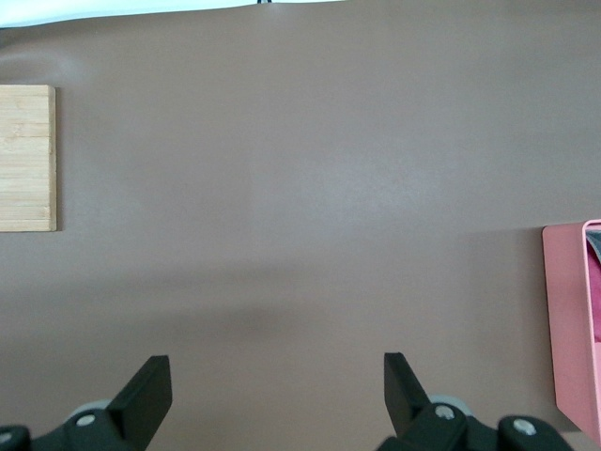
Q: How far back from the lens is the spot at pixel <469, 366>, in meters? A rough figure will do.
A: Its depth is about 0.59 meters.
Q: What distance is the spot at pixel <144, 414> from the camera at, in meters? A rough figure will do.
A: It's about 0.13 meters away.
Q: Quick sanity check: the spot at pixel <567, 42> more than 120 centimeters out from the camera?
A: no
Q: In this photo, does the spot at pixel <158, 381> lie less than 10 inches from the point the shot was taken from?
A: yes
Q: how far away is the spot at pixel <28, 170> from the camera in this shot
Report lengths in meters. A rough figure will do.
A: The camera is 0.59 meters from the spot at pixel <28, 170>.
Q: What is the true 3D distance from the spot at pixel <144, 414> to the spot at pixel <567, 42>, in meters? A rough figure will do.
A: Looks like 0.76 meters.
